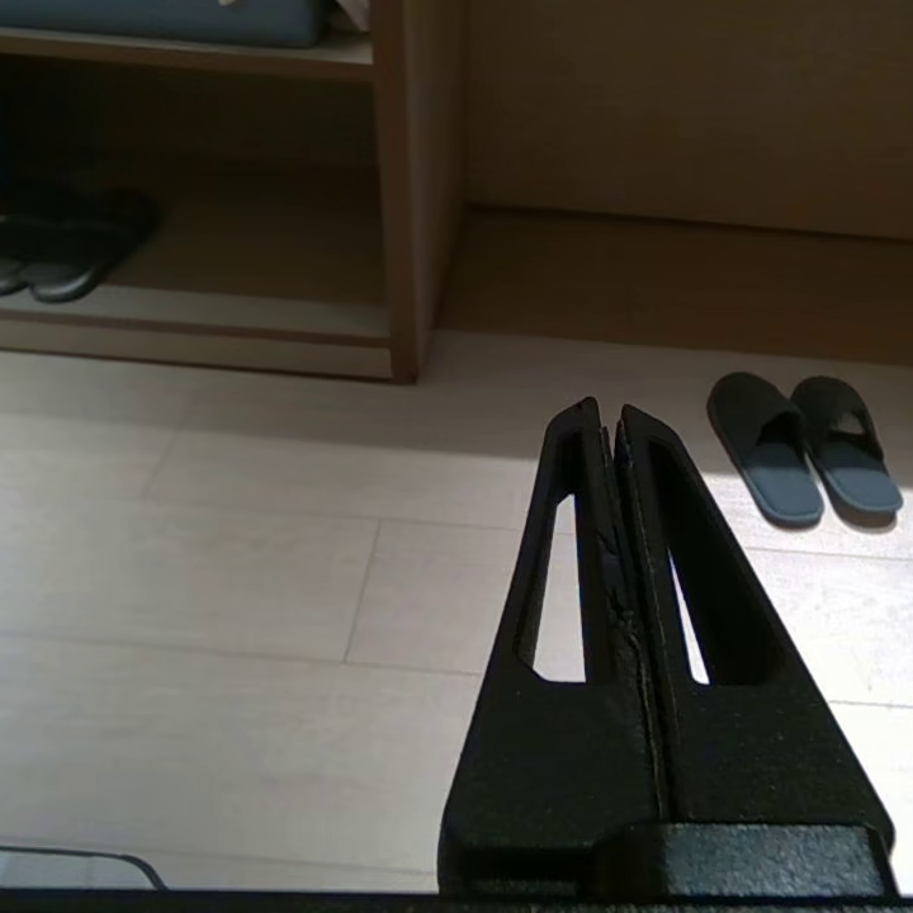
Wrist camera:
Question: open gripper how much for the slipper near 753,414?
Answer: 4.0 in

